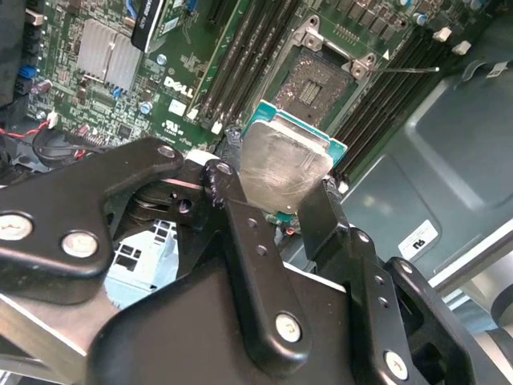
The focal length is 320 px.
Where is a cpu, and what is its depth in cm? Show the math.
Position in the image: (280, 164)
Endpoints: (241, 141), (315, 184)
Size in the image = sqrt((315 - 241)^2 + (184 - 141)^2) = 86 px
Actual size ≈ 4.0 cm
Depth = focal length * actual size / size in the image = 320 * 4.0 / 86 = 14.9 cm
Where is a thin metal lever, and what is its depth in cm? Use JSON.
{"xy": [409, 70], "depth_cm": 25.8}
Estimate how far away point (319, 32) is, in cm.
24.6
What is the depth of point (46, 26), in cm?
24.6
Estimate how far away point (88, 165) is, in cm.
8.0
